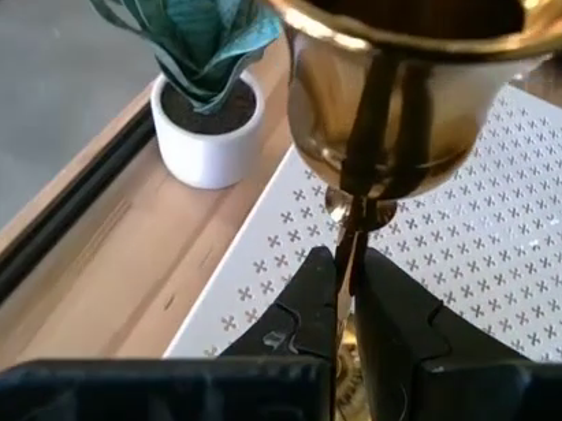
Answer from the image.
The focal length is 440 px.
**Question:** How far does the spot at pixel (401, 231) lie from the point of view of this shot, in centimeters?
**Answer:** Maybe 25.0 cm.

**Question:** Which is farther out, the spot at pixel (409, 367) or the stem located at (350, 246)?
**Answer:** The farther one is the stem located at (350, 246).

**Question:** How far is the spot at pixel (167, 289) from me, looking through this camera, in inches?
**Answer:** Somewhere near 15.0 in.

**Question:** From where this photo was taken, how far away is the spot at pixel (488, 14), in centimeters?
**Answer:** Approximately 8.1 cm.

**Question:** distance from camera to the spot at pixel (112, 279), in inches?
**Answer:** Around 14.9 in.

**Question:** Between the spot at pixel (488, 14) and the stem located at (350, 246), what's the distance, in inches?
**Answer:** About 2.1 in, straight-line.

